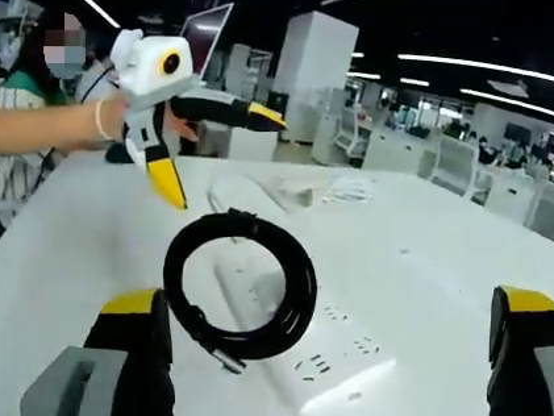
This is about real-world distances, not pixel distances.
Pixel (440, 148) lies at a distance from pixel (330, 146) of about 5.3 feet.
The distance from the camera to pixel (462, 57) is 10.6 feet.
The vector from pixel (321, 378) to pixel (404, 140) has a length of 9.1 feet.
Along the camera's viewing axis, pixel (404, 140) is 8.3 feet out.
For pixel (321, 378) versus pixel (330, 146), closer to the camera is pixel (321, 378).
